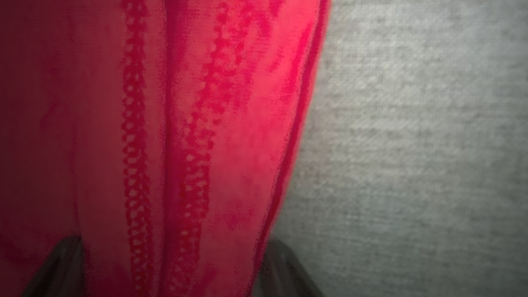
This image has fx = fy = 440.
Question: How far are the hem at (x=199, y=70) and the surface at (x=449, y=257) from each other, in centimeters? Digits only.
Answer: 6.0

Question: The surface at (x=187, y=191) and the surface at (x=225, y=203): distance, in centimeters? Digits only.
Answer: 0.9

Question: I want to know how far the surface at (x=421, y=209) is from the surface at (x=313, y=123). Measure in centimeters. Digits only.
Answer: 2.6

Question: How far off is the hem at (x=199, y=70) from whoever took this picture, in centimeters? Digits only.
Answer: 9.2

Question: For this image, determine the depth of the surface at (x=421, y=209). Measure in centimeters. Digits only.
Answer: 9.0

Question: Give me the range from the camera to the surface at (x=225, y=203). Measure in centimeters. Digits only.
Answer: 9.2

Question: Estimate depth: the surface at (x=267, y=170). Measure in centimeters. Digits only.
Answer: 9.1

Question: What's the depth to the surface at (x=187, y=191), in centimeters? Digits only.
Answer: 9.2

